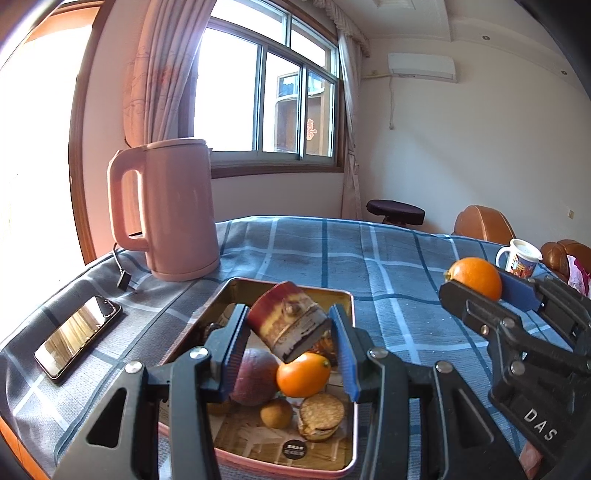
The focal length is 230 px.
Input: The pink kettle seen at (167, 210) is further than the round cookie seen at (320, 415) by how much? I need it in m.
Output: 0.18
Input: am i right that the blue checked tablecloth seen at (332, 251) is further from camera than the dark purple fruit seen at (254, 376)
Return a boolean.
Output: True
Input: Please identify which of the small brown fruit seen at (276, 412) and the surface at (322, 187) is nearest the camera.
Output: small brown fruit seen at (276, 412)
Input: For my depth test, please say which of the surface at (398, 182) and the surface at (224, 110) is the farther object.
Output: surface at (398, 182)
